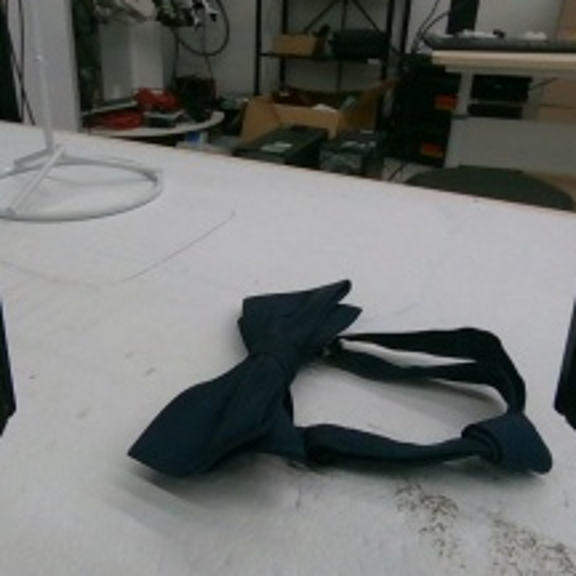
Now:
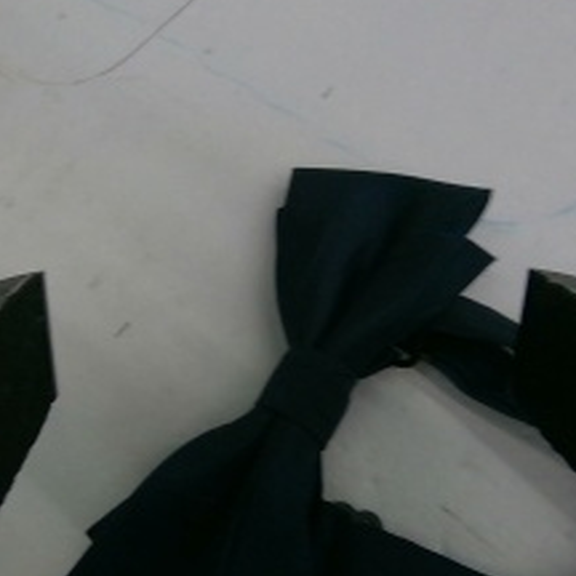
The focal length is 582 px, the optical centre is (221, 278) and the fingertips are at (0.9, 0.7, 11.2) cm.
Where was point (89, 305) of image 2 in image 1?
[127, 364]
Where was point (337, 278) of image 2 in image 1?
[277, 324]
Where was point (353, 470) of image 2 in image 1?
[309, 414]
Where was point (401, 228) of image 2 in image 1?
[305, 301]
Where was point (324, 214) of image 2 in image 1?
[263, 308]
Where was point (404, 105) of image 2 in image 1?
[300, 283]
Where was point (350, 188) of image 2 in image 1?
[276, 299]
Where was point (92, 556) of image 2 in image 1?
[145, 435]
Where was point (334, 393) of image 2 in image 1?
[286, 353]
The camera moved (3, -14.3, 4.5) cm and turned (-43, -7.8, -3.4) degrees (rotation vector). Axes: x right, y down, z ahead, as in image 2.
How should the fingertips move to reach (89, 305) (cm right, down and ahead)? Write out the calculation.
Match in image 1: (127, 364)
Lens distortion: small
With the camera's turn undone = (127, 364) rotated by (43, 7.8, 3.4) degrees = (210, -127)
Parallax in y = -127 - 305 = -432 px
Pixels from centre = -127 - 278 = -405 px
Depth = (focal length * move down - pixels from centre * move ahead) / parallax = (582 * (-14.3) - (-405) * 4.5) / (-432) = (-8322.6 - (-1822.5)) / (-432) = -6500.1 / (-432) = 15.0 cm
Right of the camera = (x - centre x) * depth / focal length = (89 - 221) * 15.0 / 582 = -3.4 cm
Down from the camera = (y - centre y) * depth / focal length = (305 - 278) * 15.0 / 582 = 0.7 cm
From the fingertips = (right, down, depth) - fingertips = (-3.4, 0.7, 15.0) - (0.9, 0.7, 11.2) = (-4.3, 0.0, 3.8) cm
If I closed now, would that point be between the fingertips? no
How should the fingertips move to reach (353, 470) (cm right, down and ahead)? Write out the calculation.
Match in image 1: (309, 414)
Lens distortion: small
With the camera's turn undone = (309, 414) rotated by (43, 7.8, 3.4) degrees = (418, -50)
Parallax in y = -50 - 470 = -520 px
Pixels from centre = -50 - 278 = -328 px
Depth = (focal length * move down - pixels from centre * move ahead) / parallax = (582 * (-14.3) - (-328) * 4.5) / (-520) = (-8322.6 - (-1476)) / (-520) = -6846.6 / (-520) = 13.2 cm
Right of the camera = (x - centre x) * depth / focal length = (353 - 221) * 13.2 / 582 = 3.0 cm
Down from the camera = (y - centre y) * depth / focal length = (470 - 278) * 13.2 / 582 = 4.4 cm
From the fingertips = (right, down, depth) - fingertips = (3.0, 4.4, 13.2) - (0.9, 0.7, 11.2) = (2.1, 3.7, 2.0) cm
If I closed now, would that point be between the fingertips? no
